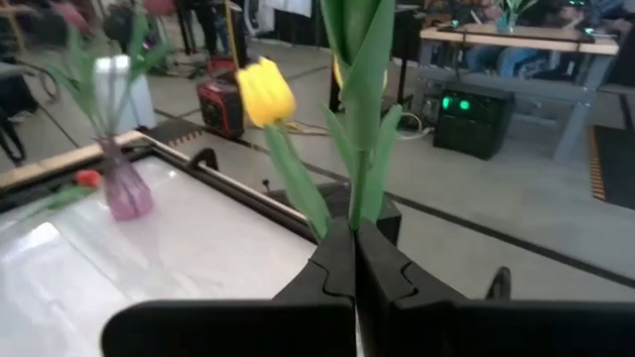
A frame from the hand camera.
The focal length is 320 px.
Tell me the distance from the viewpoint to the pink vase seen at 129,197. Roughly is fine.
54cm

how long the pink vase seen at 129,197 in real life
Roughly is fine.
13cm

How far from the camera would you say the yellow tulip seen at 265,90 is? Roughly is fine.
22cm

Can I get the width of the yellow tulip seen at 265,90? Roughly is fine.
3cm

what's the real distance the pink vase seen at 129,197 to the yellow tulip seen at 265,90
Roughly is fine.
44cm

